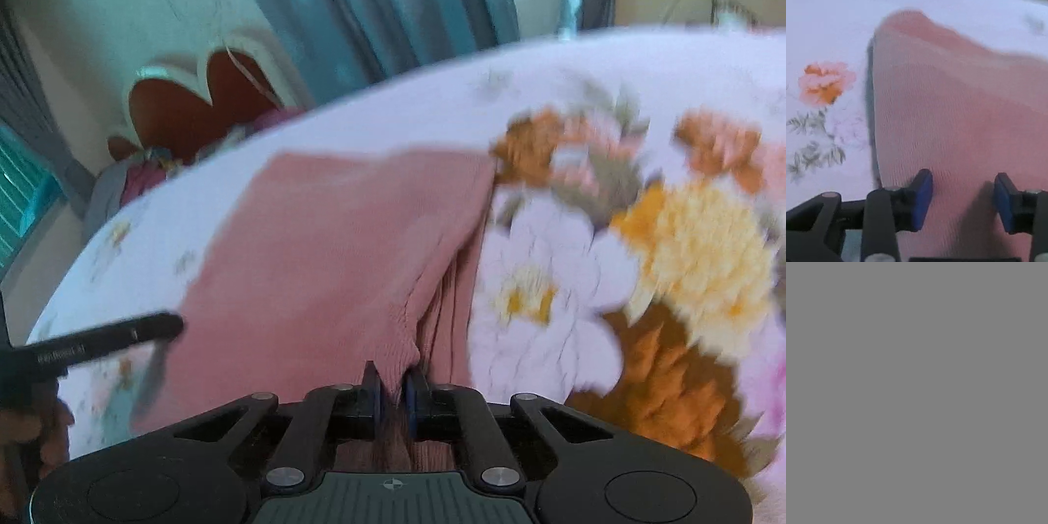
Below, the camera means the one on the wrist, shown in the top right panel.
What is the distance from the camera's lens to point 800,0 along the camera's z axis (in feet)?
1.133

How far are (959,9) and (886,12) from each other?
0.397ft

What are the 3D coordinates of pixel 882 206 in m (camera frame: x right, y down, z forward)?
(-0.012, 0.026, 0.096)

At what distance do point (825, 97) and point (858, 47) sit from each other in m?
0.084

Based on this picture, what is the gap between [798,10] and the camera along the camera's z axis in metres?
0.327

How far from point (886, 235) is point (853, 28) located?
0.964ft

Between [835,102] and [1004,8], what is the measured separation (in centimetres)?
36.4

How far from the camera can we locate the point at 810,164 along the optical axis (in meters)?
0.195

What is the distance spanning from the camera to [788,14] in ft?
1.044

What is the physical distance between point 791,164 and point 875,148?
0.214 ft

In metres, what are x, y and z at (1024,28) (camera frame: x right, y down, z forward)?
(0.171, -0.165, 0.416)

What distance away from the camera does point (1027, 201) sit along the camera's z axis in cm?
10.4

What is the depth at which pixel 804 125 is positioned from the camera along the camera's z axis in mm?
218

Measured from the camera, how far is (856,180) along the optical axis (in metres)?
0.195

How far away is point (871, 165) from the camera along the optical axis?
0.204 m

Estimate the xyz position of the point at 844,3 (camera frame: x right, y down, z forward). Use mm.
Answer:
(-104, -171, 358)

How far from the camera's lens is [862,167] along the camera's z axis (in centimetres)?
20.2

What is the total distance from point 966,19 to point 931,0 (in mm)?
69
